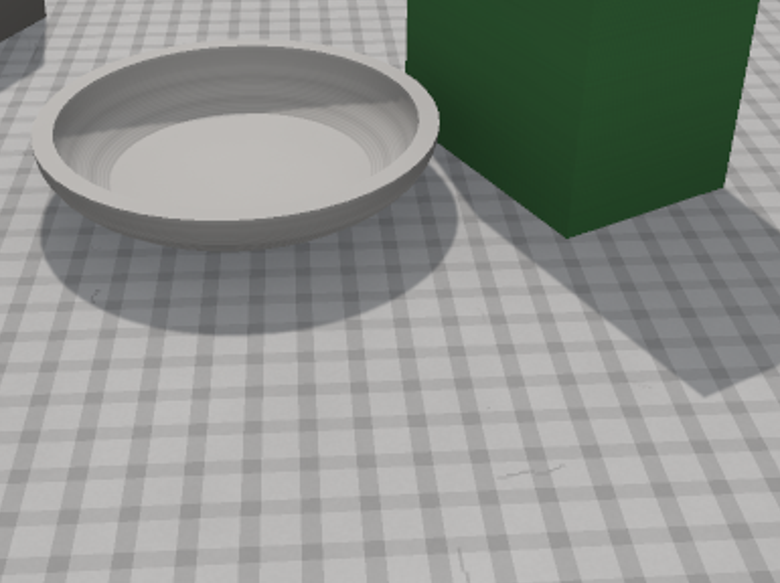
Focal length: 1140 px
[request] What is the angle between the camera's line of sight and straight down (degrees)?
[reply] 55 deg
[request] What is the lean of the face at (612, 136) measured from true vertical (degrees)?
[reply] 0 deg
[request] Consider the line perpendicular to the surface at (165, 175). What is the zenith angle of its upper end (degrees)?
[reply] 0 deg
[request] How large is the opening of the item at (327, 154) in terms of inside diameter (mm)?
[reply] 81 millimeters
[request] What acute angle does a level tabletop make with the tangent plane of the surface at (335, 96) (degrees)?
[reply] 45 deg
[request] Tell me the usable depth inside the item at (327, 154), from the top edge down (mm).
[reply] 14 millimeters
